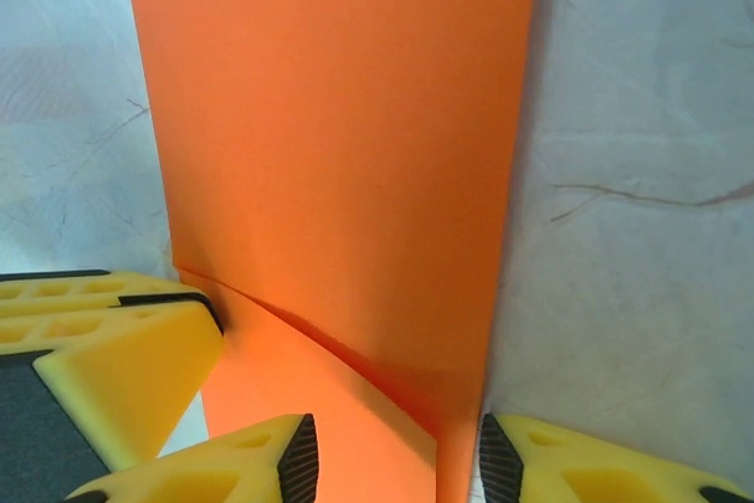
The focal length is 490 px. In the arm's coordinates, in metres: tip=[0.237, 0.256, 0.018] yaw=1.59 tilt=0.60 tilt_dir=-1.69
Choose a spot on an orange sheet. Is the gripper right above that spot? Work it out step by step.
Orange sheet: pixel (336, 93)
Where the gripper would land: (421, 414)
Offset right in the picture ≈ -0.017 m
Offset up in the picture ≈ 0.061 m
Picture right, in the arm's axes = (cos(yaw), sin(yaw)) = (cos(1.59), sin(1.59)) = (-0.019, 1.000)
Picture up, in the arm's axes = (-sin(yaw), cos(yaw)) = (-1.000, -0.019)
Move = offset right * picture right + offset up * picture up = -0.017 * (-0.019, 1.000) + 0.061 * (-1.000, -0.019) = (-0.061, -0.018) m
New position = tip + move = (0.237, 0.256) + (-0.061, -0.018) = (0.176, 0.238) m
Distance to move = sqrt((-0.061)^2 + (-0.018)^2) = 0.064 m
Lined up (within 0.02 m)? 0.064 >= 0.02, so no
